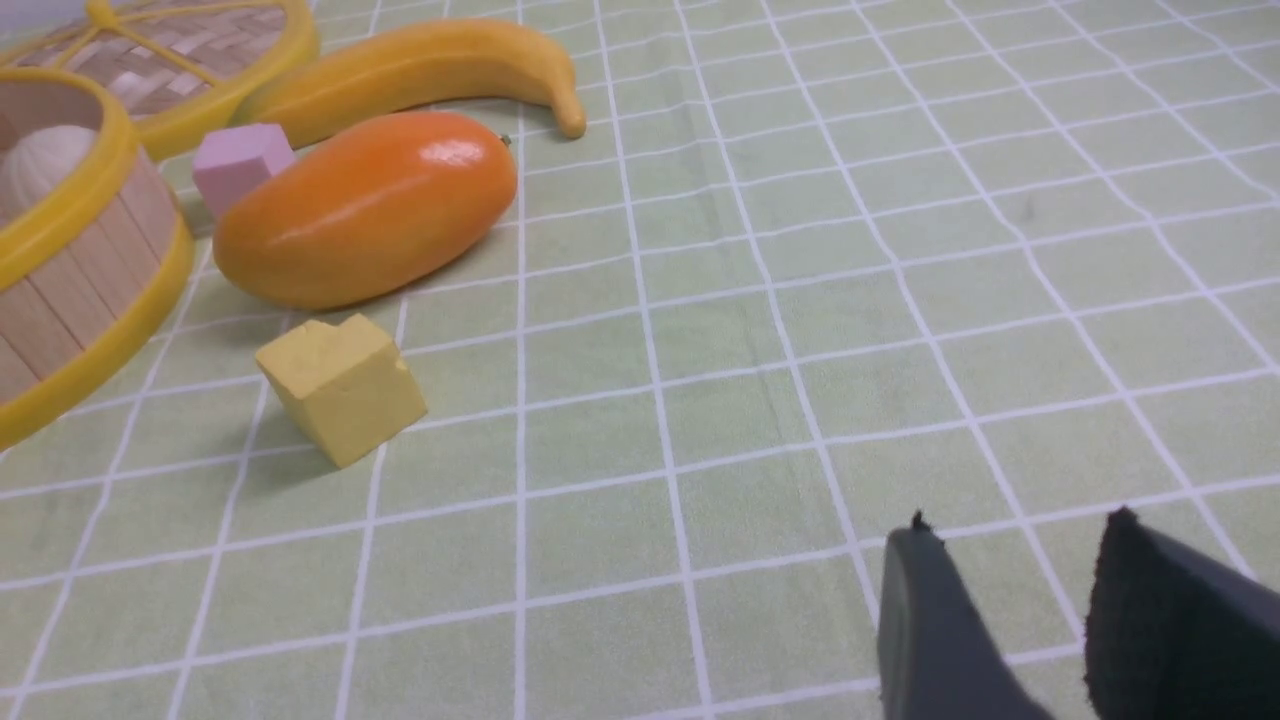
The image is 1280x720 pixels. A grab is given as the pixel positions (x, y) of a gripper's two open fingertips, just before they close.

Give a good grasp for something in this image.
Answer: [[272, 452], [426, 359]]

